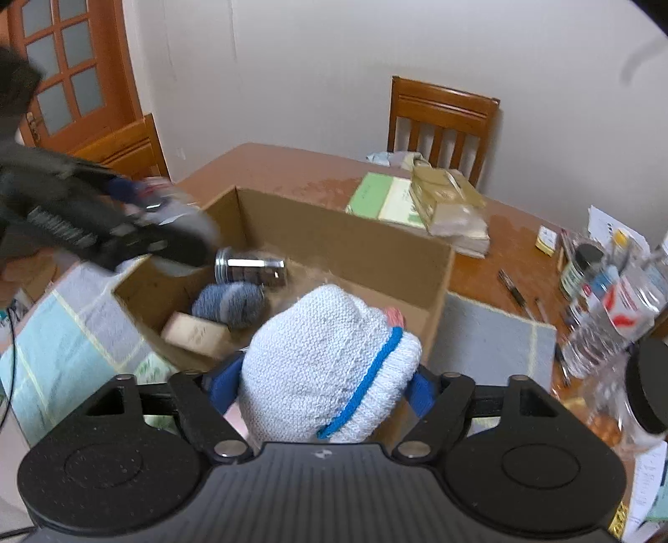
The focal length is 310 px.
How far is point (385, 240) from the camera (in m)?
0.335
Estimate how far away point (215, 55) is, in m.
1.159
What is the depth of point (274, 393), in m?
0.107
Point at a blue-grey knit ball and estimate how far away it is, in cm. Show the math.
Location: (233, 304)
Edges: (222, 323), (237, 282)
Size in pixels = sqrt((237 - 222)^2 + (323 - 282)^2) = 44 px
True size ≈ 5.0 cm
Depth = focal length * true size / size in pixels = 310 * 5.0 / 44 = 35.2 cm
